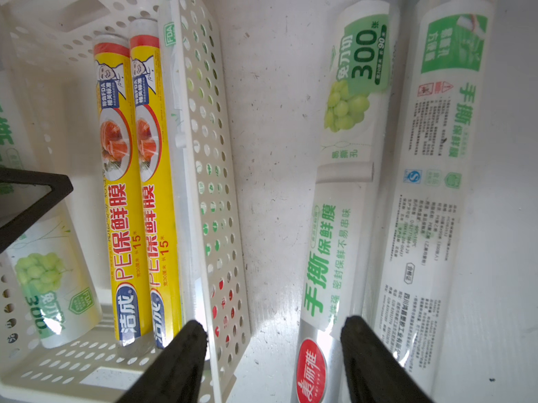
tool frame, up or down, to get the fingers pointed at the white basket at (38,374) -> Down.
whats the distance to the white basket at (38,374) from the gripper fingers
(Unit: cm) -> Around 29.4cm.
